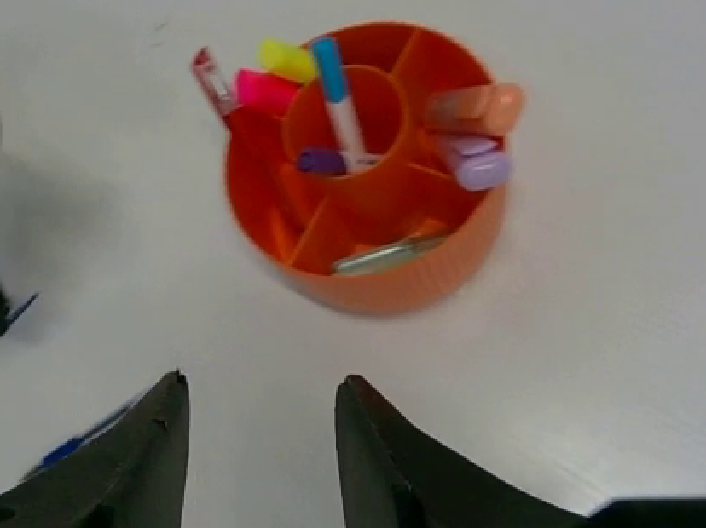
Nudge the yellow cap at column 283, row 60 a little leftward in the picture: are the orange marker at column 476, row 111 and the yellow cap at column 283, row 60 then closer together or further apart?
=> further apart
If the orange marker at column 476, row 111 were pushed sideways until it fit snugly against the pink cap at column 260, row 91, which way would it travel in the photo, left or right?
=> left
